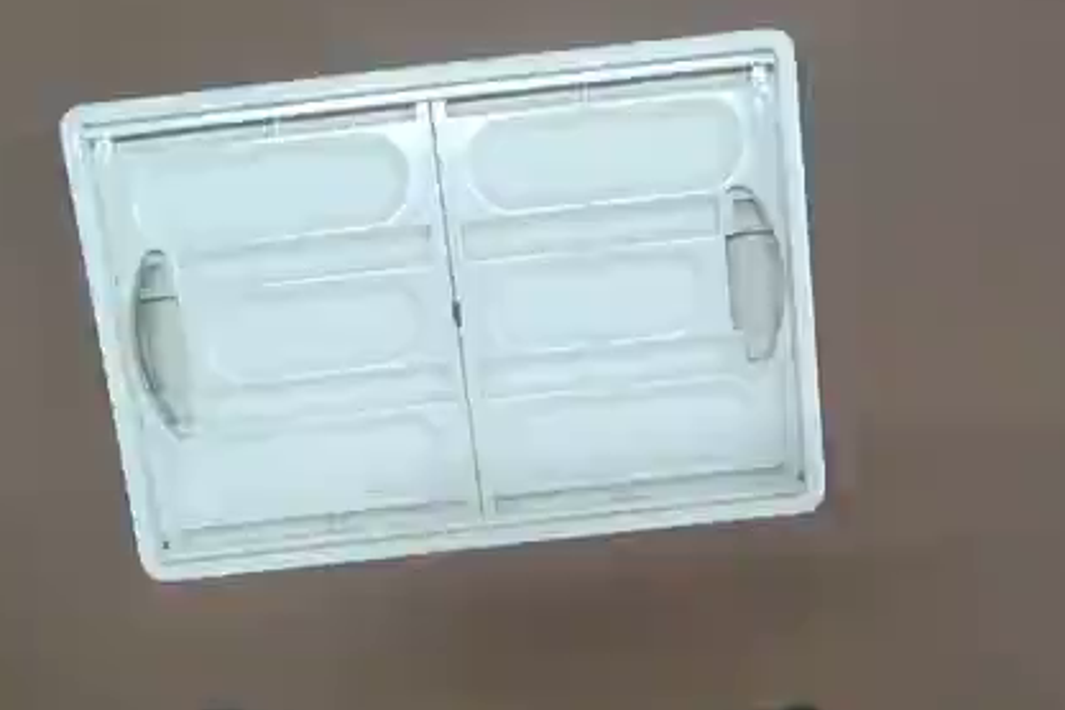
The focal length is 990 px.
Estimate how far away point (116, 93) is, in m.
0.597
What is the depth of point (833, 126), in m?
0.600
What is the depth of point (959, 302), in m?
0.618
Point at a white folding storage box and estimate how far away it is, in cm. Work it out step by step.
Pixel: (494, 300)
Edges: (100, 344), (808, 268)
Size in pixels = √((808 - 100)² + (344 - 268)²) = 712 px
True size ≈ 42.0 cm
Distance = focal length × true size / size in pixels = 990 × 42.0 / 712 = 58.4 cm
